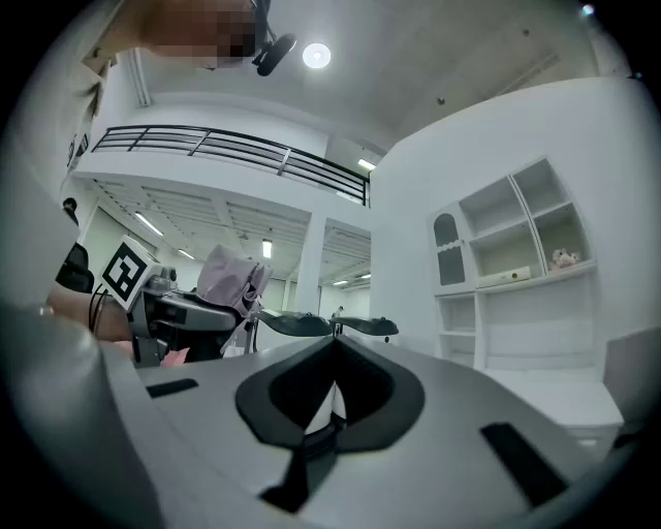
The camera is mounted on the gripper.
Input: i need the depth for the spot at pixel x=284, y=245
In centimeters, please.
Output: approx. 361.5cm
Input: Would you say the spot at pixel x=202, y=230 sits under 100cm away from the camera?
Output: no
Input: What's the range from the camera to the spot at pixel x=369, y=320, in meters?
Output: approx. 1.236m
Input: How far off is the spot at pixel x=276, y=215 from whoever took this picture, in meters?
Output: approx. 2.578m
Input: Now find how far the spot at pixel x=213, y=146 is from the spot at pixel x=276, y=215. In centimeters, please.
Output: approx. 161.7cm
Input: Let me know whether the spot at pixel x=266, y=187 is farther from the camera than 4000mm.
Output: no
